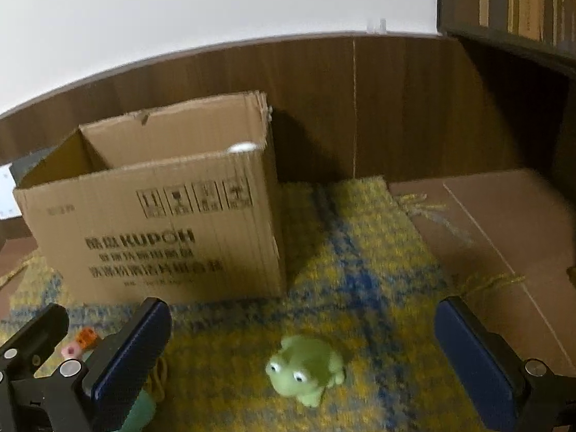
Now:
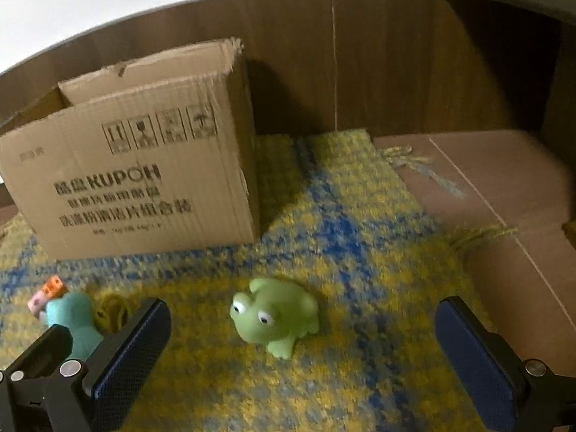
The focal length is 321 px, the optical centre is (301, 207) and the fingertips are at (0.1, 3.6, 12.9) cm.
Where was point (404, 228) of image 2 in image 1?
[420, 282]
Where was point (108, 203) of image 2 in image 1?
[140, 260]
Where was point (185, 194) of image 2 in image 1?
[218, 256]
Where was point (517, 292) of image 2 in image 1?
[522, 338]
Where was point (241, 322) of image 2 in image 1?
[277, 380]
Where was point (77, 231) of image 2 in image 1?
[107, 281]
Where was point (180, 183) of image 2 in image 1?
[213, 246]
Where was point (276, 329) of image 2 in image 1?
[309, 386]
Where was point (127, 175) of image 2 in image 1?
[161, 237]
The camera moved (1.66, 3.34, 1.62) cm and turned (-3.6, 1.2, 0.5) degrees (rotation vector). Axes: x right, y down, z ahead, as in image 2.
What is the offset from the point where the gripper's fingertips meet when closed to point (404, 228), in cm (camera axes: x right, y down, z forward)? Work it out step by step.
Match in image 1: (420, 282)
Lens distortion: too large to triangulate
Depth ≈ 27.4 cm
Right of the camera ≈ 9.1 cm
Down from the camera ≈ 1.8 cm
Offset = (right, down, depth) - fingertips = (9.1, 1.8, 27.4) - (0.1, 3.6, 12.9) = (9.0, -1.8, 14.5) cm
Between the fingers? no
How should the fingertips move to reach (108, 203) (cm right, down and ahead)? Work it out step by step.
Match in image 1: (140, 260)
Lens distortion: too large to triangulate
Depth ≈ 22.5 cm
Right of the camera ≈ -15.6 cm
Down from the camera ≈ -0.3 cm
Offset = (right, down, depth) - fingertips = (-15.6, -0.3, 22.5) - (0.1, 3.6, 12.9) = (-15.7, -3.9, 9.6) cm
Between the fingers? no
